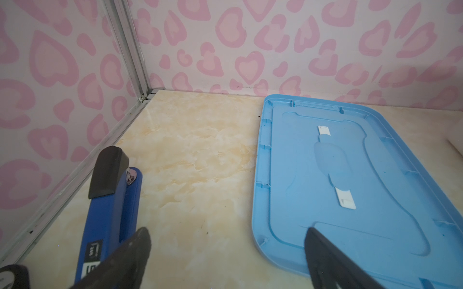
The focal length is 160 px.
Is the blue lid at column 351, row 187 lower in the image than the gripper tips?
no
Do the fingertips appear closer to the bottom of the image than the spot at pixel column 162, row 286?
no
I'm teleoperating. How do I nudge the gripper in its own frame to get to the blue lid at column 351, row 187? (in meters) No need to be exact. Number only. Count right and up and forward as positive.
[0.18, -0.07, 0.12]
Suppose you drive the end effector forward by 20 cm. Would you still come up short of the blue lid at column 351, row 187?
no
